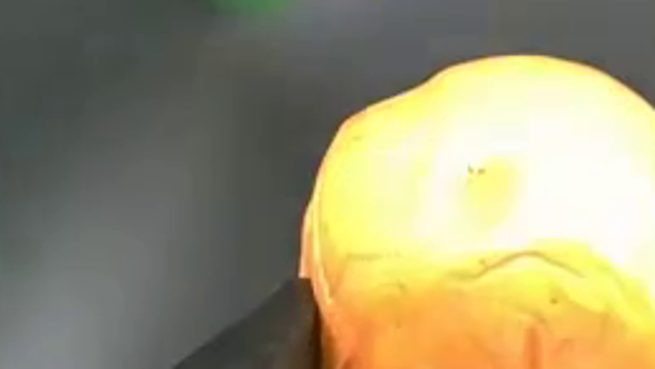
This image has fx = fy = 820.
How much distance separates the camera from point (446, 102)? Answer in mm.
That's 93 mm.
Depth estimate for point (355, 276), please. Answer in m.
Approximately 0.088 m.
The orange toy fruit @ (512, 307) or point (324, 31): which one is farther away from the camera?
Point (324, 31) sits farther back.
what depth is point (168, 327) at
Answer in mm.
278 mm, roughly.
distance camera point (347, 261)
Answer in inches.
Somewhere near 3.5 in.
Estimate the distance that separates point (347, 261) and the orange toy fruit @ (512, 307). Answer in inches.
About 0.7 in apart.
